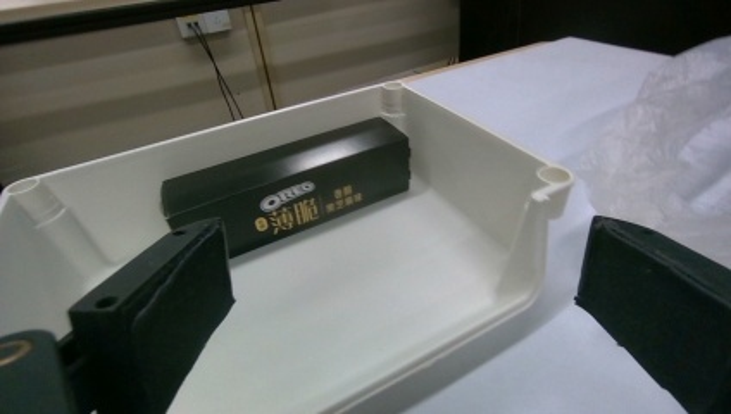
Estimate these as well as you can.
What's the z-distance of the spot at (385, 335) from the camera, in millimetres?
The spot at (385, 335) is at a depth of 224 mm.
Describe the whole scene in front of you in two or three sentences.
A white plastic tray with raised sides sits on a white surface, and a long dark Oreo box with gold lettering lies inside it against the back wall. My two dark gripper fingers reach in from the left and right edges of the view. Crumpled translucent plastic lies to the right, and a wall socket with dark cables is in the background.
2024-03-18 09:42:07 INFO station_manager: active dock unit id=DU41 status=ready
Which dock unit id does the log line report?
The log line reports dock unit id DU41.
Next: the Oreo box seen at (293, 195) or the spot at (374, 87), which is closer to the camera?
The Oreo box seen at (293, 195) and the spot at (374, 87) differ in depth, and the closer of them is the Oreo box seen at (293, 195).
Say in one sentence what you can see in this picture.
I can see a dark Oreo package lying in a white plastic tray, with my gripper's two dark fingers in the foreground.
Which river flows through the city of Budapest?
The Danube flows through Budapest.
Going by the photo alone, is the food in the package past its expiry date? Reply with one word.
Unknown
